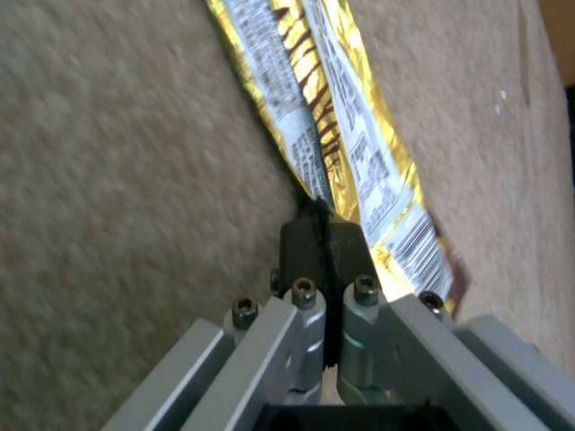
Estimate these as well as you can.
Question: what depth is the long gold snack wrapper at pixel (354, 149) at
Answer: The camera sees the long gold snack wrapper at pixel (354, 149) at a depth of 0.141 meters.

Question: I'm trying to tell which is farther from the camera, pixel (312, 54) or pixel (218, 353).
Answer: Of pixel (312, 54) and pixel (218, 353), the one sitting further away is pixel (312, 54).

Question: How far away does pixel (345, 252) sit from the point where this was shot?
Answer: The distance between the lens and pixel (345, 252) is 0.108 meters.

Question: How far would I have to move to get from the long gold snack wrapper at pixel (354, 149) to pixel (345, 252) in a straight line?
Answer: Going straight from the long gold snack wrapper at pixel (354, 149) to pixel (345, 252) covers 0.049 meters.

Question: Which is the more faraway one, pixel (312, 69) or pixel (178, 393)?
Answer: Of pixel (312, 69) and pixel (178, 393), the more remote from the camera is pixel (312, 69).

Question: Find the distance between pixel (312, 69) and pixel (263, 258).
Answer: The Euclidean distance from pixel (312, 69) to pixel (263, 258) measures 0.067 meters.

